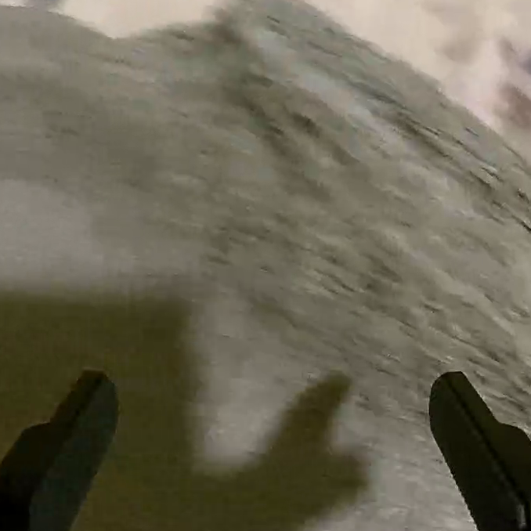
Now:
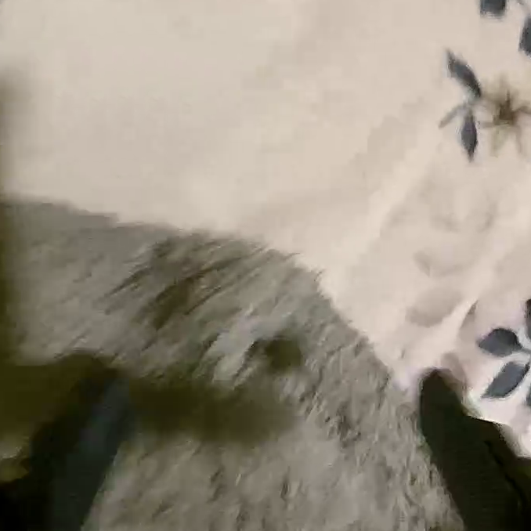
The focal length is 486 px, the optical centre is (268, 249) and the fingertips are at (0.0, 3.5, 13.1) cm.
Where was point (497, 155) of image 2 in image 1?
out of view
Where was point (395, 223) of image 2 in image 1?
out of view
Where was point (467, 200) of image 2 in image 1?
out of view
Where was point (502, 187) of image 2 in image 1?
out of view
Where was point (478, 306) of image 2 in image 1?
[506, 38]
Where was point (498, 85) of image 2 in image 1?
out of view
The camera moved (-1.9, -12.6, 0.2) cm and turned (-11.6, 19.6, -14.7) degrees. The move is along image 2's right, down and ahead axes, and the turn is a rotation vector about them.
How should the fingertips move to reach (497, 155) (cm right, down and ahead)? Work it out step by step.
Same point in image 1: out of view, so can't triangulate
Estimated depth ≈ 17.0 cm
Right of the camera ≈ 8.8 cm
Down from the camera ≈ -3.6 cm
Offset = (right, down, depth) - fingertips = (8.8, -3.6, 17.0) - (0.0, 3.5, 13.1) = (8.8, -7.1, 3.9) cm
Between the fingers? no
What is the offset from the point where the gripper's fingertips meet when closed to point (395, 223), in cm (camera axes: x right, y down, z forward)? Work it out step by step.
Same point in image 1: out of view, so can't triangulate
Estimated depth ≈ 16.4 cm
Right of the camera = (x - centre x) * depth / focal length = (395 - 268) * 16.4 / 486 = 4.3 cm
Down from the camera = (y - centre y) * depth / focal length = (223 - 249) * 16.4 / 486 = -0.9 cm
Offset = (right, down, depth) - fingertips = (4.3, -0.9, 16.4) - (0.0, 3.5, 13.1) = (4.3, -4.4, 3.3) cm
Between the fingers? no
